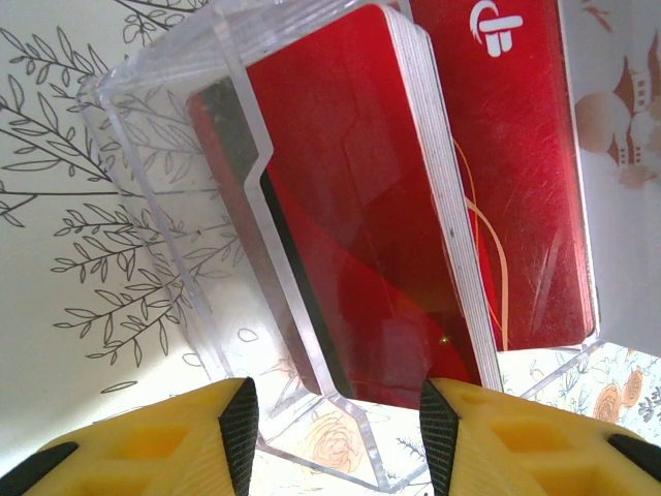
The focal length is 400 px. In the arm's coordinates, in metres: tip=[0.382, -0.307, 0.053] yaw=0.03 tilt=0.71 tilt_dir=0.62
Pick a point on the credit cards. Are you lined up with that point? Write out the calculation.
Credit cards: pixel (350, 207)
Going straight down, the gripper lands at: (277, 356)
Gap right in the picture ≈ -0.005 m, after correcting for the viewing angle (in raw pixels, the point is right of the landing spot)
Gap up in the picture ≈ 0.044 m
Picture right, in the arm's axes = (cos(yaw), sin(yaw)) = (cos(0.03), sin(0.03)) = (1.000, 0.030)
Picture up, in the arm's axes = (-sin(yaw), cos(yaw)) = (-0.030, 1.000)
Move = gap right * picture right + gap up * picture up = -0.005 * (1.000, 0.030) + 0.044 * (-0.030, 1.000) = (-0.006, 0.044) m
New position = tip + move = (0.382, -0.307) + (-0.006, 0.044) = (0.376, -0.263) m
Length of the move = sqrt((-0.006)^2 + 0.044^2) = 0.044 m
Lined up (within 0.02 m)? 0.044 >= 0.02, so no
